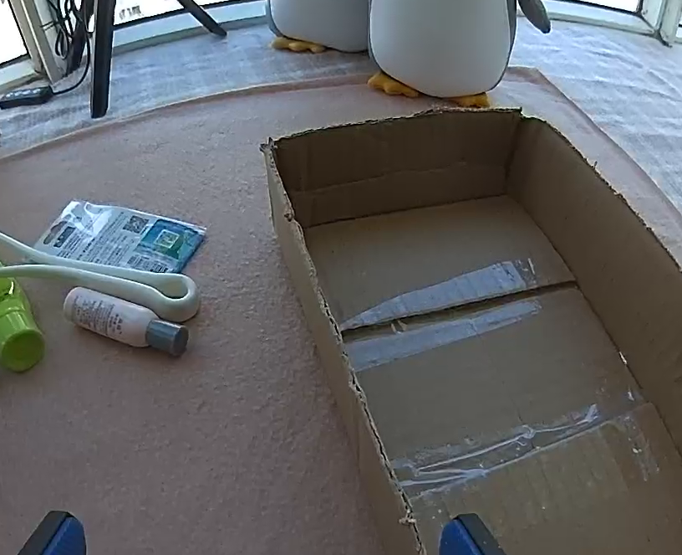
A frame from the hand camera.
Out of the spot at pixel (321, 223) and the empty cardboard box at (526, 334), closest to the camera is the empty cardboard box at (526, 334).
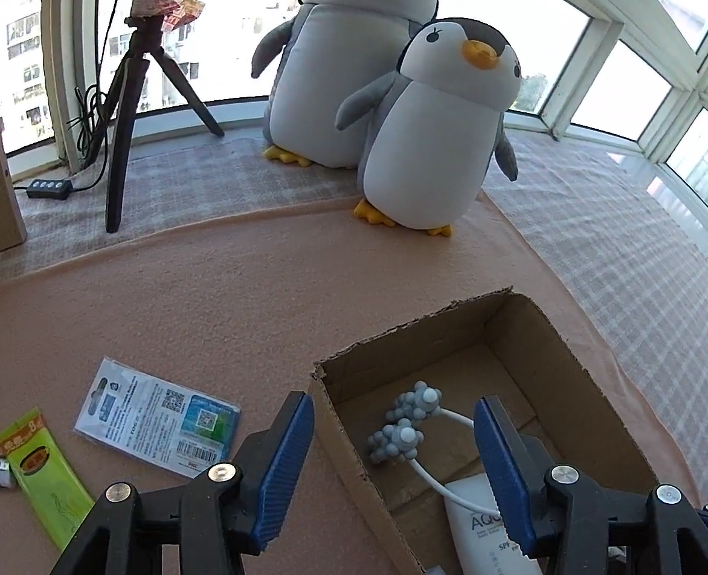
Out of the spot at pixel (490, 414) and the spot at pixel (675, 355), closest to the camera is the spot at pixel (490, 414).
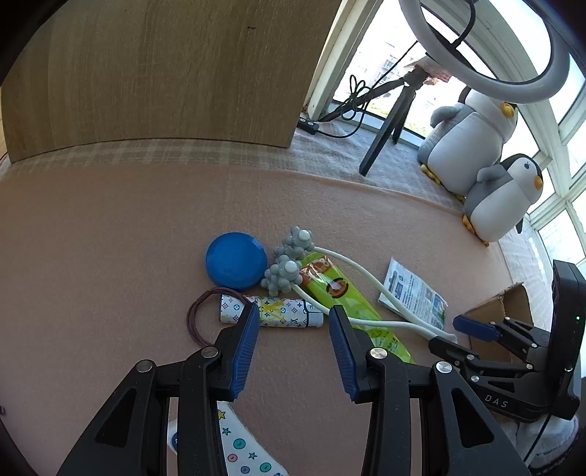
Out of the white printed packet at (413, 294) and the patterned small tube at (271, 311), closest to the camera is the patterned small tube.
